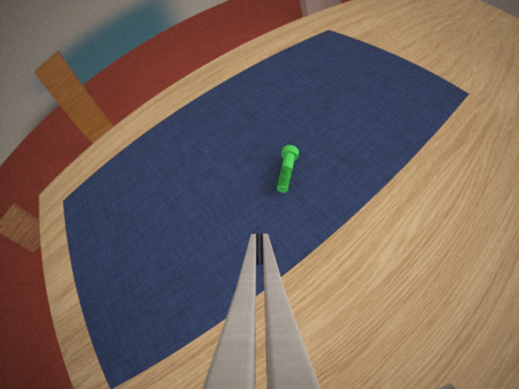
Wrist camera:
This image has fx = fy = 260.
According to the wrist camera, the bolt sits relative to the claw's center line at 0.001 meters up.
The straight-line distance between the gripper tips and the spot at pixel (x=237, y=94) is 0.313 meters.
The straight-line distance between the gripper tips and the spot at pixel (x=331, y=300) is 0.117 meters.
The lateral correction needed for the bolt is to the right.
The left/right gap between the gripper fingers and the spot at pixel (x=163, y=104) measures 0.170 meters to the left.
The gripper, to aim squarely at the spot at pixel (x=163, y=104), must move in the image up.
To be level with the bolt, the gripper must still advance 0.148 meters.
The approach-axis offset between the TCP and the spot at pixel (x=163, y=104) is 0.340 meters.
